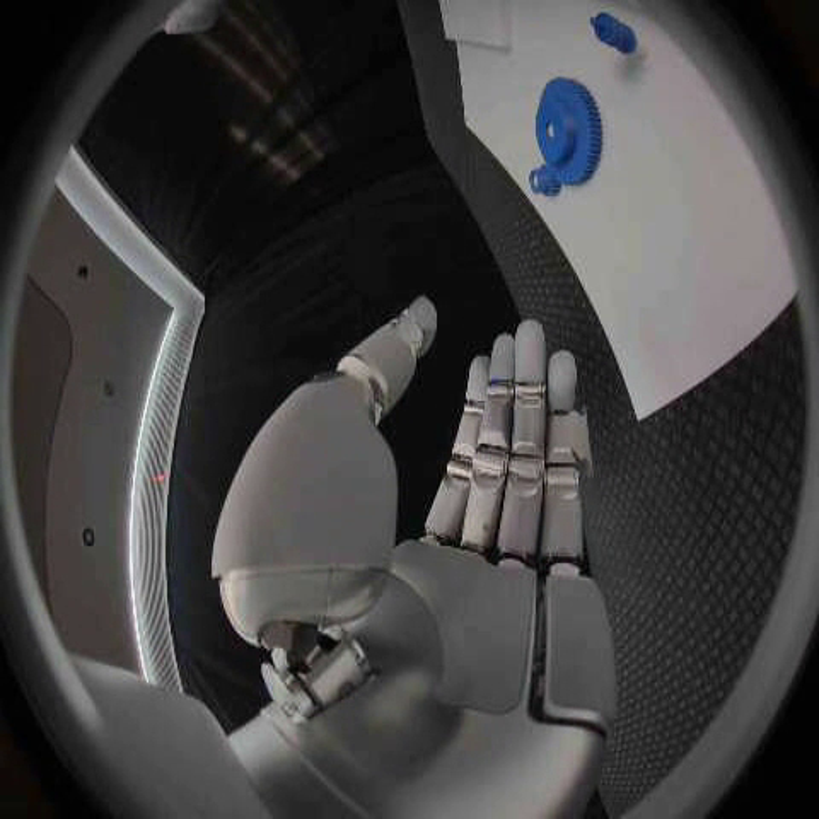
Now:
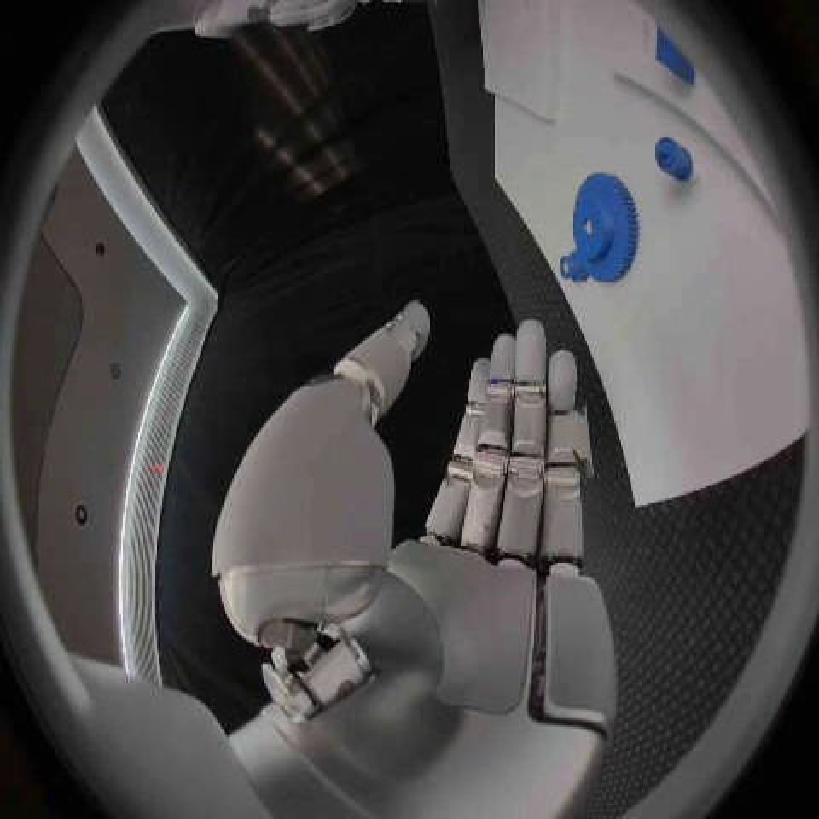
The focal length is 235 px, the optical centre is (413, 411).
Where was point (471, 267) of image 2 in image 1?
[455, 231]
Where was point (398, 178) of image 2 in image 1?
[375, 153]
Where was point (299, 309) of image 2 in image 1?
[285, 297]
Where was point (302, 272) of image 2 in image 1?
[286, 260]
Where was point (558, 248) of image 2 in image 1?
[528, 168]
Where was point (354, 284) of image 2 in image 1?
[337, 263]
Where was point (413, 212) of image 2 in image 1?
[393, 185]
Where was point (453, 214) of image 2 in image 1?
[433, 182]
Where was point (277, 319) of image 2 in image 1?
[264, 311]
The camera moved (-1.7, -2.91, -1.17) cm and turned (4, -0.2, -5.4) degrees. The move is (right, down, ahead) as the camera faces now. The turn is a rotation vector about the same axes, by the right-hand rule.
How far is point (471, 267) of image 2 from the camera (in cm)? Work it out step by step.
In image 1: (455, 231)
Lens distortion: too large to triangulate
Depth by eye ≈ 96.2 cm
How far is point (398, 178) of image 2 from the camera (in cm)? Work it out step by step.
In image 1: (375, 153)
Lens distortion: too large to triangulate
Depth by eye ≈ 107.8 cm
